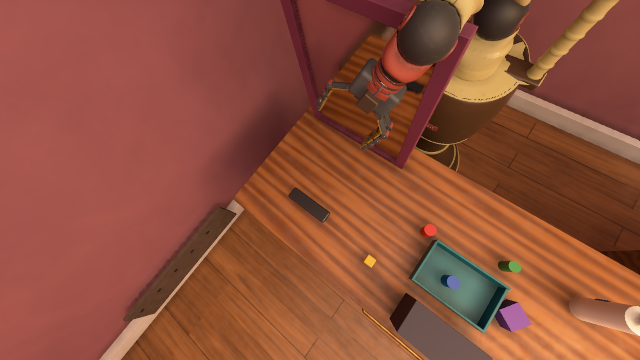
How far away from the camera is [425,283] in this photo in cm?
79.1

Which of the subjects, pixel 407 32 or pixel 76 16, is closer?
pixel 407 32

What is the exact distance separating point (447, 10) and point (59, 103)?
1.039 m

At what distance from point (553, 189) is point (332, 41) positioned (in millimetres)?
1864

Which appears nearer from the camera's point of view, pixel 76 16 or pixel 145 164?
pixel 76 16

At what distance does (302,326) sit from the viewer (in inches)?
61.20

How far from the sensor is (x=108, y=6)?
2.273 ft

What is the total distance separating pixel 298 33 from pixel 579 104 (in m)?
1.989

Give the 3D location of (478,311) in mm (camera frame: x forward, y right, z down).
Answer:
(747, 494, 410)

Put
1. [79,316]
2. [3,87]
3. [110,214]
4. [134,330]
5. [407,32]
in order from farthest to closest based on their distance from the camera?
1. [134,330]
2. [79,316]
3. [110,214]
4. [3,87]
5. [407,32]

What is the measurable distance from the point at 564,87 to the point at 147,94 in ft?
7.661

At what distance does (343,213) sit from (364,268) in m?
0.207

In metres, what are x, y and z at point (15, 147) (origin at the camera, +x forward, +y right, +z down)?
(0.702, -0.891, -0.095)

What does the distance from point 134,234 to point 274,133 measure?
101.3 centimetres

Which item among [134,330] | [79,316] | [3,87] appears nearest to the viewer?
[3,87]

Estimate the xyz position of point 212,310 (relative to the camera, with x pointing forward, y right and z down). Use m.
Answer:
(1.664, -0.746, 0.906)

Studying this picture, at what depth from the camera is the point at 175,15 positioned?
838 mm

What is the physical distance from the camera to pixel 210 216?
1.559 metres

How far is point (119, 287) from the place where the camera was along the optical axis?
1.355 m

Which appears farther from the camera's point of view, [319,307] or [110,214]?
[319,307]

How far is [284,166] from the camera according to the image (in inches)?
39.68

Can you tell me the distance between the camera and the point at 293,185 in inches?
38.41

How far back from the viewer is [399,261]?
0.832m
